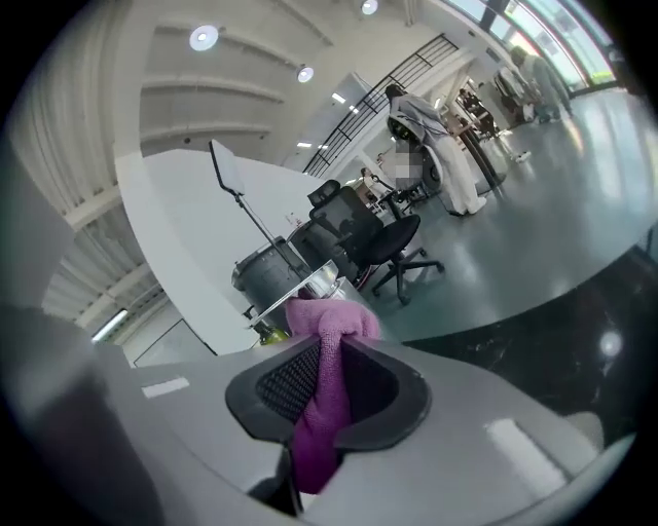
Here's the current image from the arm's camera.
range to the cloth (m) ... 0.094
depth of point (417, 279) (m) ... 1.170
